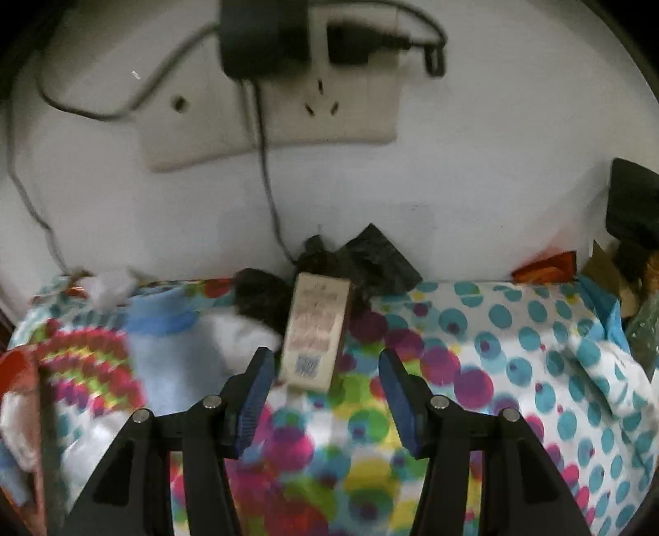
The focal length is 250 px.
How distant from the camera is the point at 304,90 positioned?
0.11 m

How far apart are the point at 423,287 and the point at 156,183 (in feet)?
0.76

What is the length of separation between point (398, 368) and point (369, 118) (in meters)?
0.13

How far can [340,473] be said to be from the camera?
112mm

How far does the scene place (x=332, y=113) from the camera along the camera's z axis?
116 millimetres

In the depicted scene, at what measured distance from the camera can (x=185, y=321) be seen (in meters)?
0.11

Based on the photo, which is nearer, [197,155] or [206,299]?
[197,155]

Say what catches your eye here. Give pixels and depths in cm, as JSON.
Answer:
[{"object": "light blue sock", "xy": [162, 347], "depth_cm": 10.0}, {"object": "small beige box", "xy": [315, 333], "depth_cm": 13.0}, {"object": "wall socket", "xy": [288, 107], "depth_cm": 11.3}, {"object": "dotted cloth", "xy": [495, 372], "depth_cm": 14.1}]

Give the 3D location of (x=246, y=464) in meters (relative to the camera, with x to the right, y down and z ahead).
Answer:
(-0.047, 0.106, 0.117)

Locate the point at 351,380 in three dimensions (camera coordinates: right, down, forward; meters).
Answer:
(0.017, 0.061, 0.153)

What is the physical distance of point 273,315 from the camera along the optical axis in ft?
0.53

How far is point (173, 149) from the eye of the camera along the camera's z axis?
0.13 meters

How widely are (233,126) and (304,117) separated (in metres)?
0.04

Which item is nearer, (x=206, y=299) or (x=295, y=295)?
(x=295, y=295)

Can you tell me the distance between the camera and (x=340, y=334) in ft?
0.43

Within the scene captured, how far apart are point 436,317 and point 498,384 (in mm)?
72

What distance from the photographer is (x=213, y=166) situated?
0.15m

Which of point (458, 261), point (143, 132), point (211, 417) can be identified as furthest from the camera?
point (458, 261)
